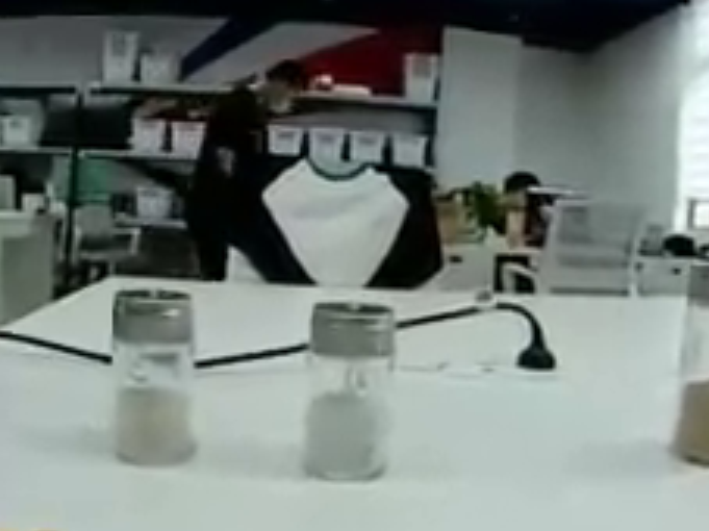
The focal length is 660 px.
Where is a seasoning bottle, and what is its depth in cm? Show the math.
Pixel: (354, 338)
Opposite edges: (310, 389), (387, 394)
Span in pixels = √((387 − 310)² + (394 − 389)²) = 77 px
Physical span ≈ 4.0 cm
Depth = focal length × physical span ÷ span in pixels = 660 × 4.0 ÷ 77 = 34.3 cm
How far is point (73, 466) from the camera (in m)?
0.290
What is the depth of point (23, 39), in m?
4.472
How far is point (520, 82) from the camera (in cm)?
519.3
